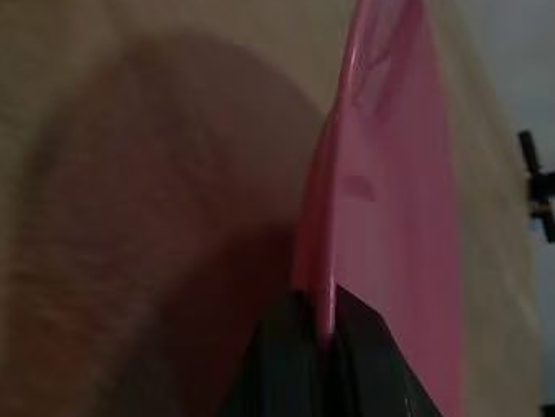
Q: distance between the spot at pixel column 5, row 123 and the spot at pixel column 409, row 51?
A: 13.7 cm
B: 19.9 cm

A

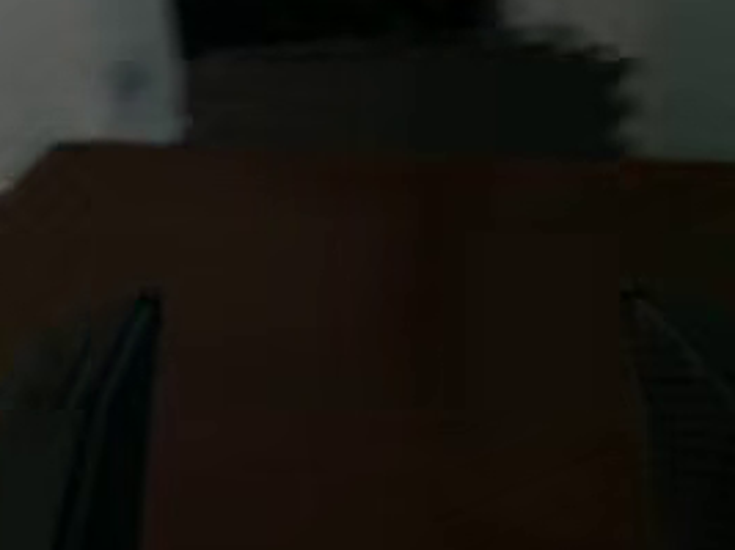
Q: distance between the spot at pixel column 268, row 265 and the spot at pixel column 642, row 334?
A: 37.5 cm
B: 65.9 cm
C: 116.0 cm
D: 21.3 cm

A

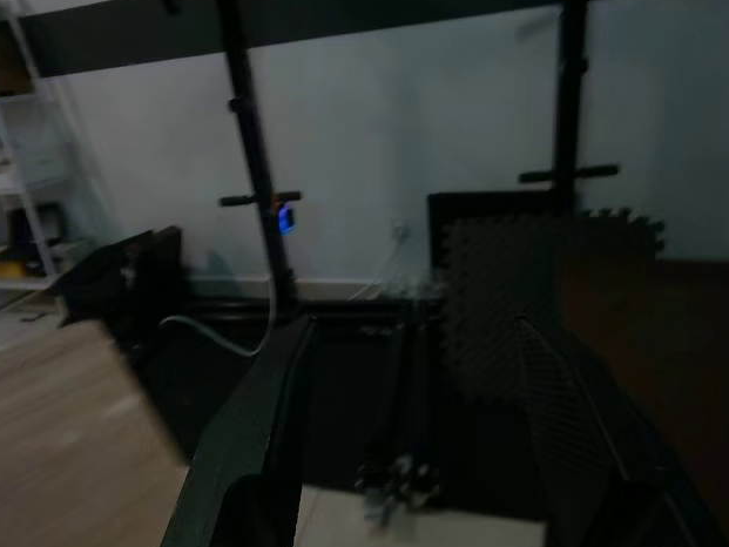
Q: distance between the spot at pixel column 387, row 466 and the spot at pixel column 386, row 512?
A: 13.8 cm
B: 9.0 cm
C: 3.9 cm
D: 5.9 cm

B

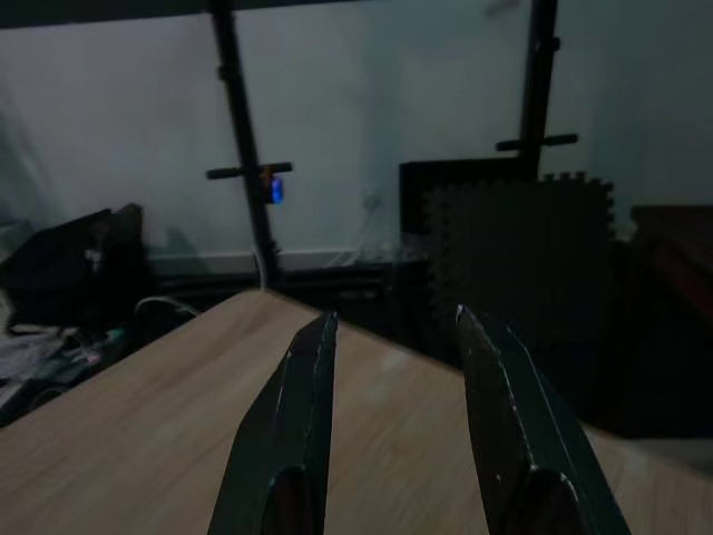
Q: distance between the spot at pixel column 373, row 439 and the spot at pixel column 246, row 132?
A: 159.6 cm
B: 99.7 cm

B

